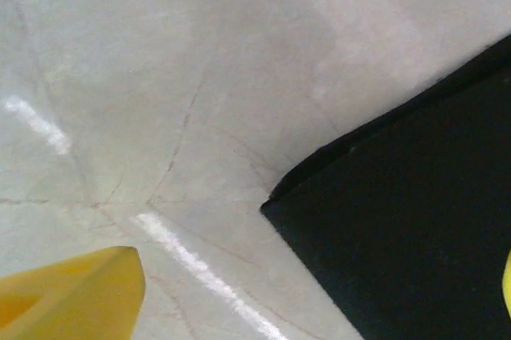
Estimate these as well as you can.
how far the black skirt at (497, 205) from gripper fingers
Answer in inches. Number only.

2.8

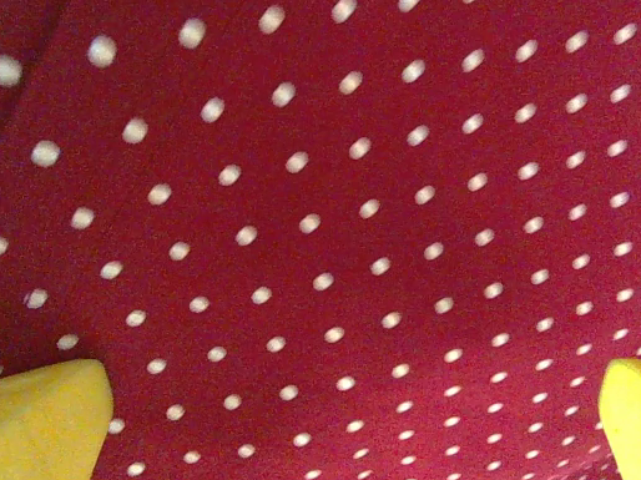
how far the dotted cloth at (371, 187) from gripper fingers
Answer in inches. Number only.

1.5

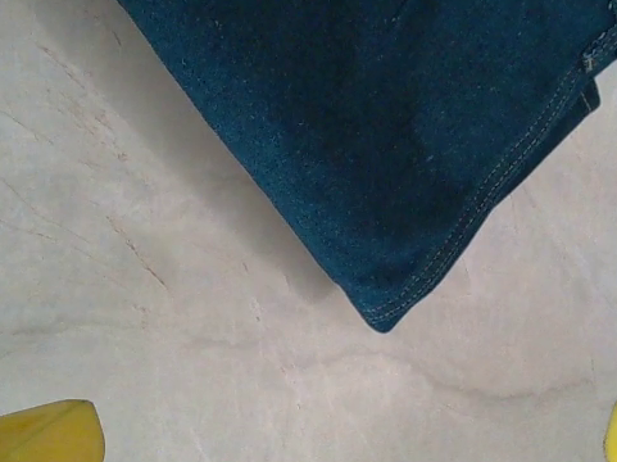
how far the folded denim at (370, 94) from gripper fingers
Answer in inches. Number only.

5.5

